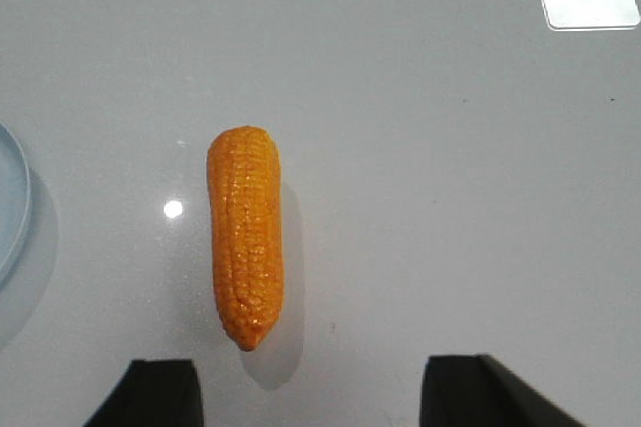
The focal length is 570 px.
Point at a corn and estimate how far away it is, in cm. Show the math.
Location: (243, 162)
Edge pixels: (242, 127), (249, 350)
Span in the image = √((249 - 242)² + (350 - 127)²) = 223 px
Actual span ≈ 13.2 cm
Distance from the camera = focal length · actual span / span in the image = 570 · 13.2 / 223 = 33.7 cm
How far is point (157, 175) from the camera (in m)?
0.378
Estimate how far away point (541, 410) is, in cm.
8.9
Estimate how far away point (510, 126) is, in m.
0.384
